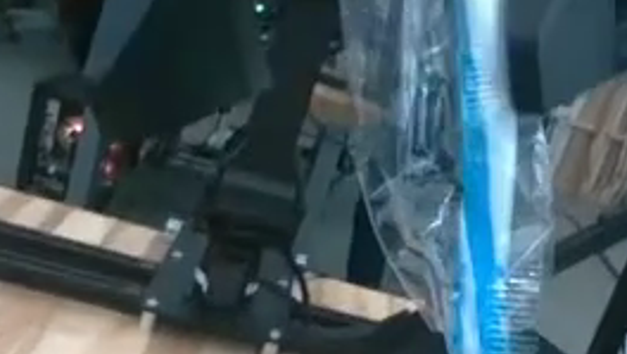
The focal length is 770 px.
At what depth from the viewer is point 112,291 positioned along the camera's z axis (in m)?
0.69

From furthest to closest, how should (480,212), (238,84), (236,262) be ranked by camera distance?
(236,262) > (238,84) > (480,212)

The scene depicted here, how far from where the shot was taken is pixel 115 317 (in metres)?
0.68

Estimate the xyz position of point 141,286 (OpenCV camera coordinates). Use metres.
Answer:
(-0.150, 0.098, 0.702)

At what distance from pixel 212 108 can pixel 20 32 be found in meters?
5.26

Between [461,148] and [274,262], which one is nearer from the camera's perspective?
[461,148]

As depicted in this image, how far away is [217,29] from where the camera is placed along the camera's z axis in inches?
6.10

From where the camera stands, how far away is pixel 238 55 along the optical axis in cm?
16.5

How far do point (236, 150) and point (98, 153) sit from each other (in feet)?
5.21

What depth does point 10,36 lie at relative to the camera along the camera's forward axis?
193.89 inches

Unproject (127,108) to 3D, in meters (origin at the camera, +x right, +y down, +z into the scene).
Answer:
(-0.027, -0.010, 0.119)

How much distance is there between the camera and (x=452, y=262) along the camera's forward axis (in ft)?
0.33

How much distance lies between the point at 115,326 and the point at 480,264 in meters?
0.60

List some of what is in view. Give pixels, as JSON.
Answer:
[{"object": "crinkled clear wrapper", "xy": [471, 141]}]

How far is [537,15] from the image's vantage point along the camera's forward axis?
0.10 m

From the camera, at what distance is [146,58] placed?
0.12 m

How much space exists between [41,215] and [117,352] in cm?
24.8
